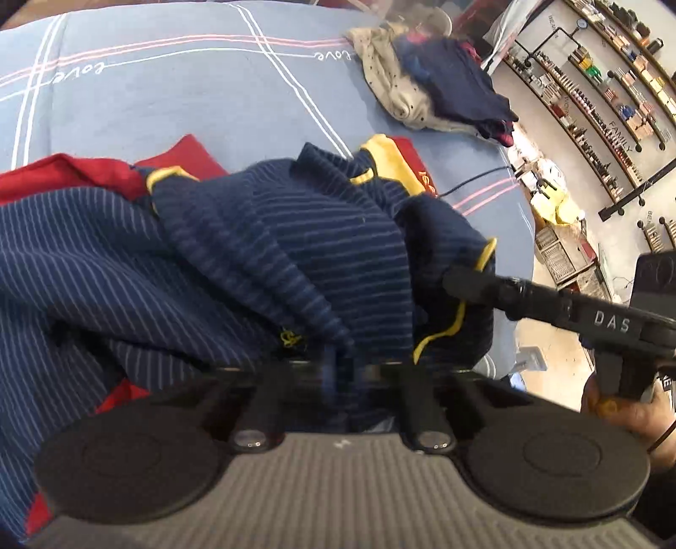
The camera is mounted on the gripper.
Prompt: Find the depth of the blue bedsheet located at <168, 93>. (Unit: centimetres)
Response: Around 17.3 cm.

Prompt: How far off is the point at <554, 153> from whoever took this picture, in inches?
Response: Around 81.7 in.

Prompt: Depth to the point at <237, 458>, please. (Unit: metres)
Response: Around 0.053 m.

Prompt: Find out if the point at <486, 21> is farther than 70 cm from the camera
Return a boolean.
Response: True

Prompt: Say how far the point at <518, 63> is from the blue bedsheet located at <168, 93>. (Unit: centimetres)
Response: Around 293.7 cm.

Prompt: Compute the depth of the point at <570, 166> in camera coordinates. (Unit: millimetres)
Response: Around 2024 mm.

